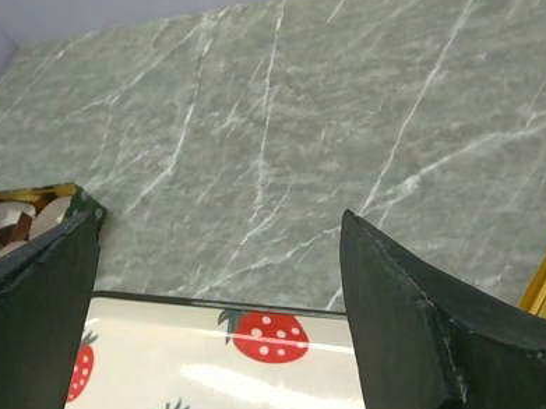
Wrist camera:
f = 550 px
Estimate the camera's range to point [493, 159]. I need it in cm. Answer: Close to 44.6 cm.
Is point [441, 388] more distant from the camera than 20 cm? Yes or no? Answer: No
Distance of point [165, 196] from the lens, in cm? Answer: That's 57.8 cm.
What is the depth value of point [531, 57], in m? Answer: It's about 0.479 m away.
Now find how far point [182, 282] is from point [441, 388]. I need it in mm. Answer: About 449 mm, straight-line.
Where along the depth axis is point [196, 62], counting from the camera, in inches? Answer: 26.8 in, roughly.
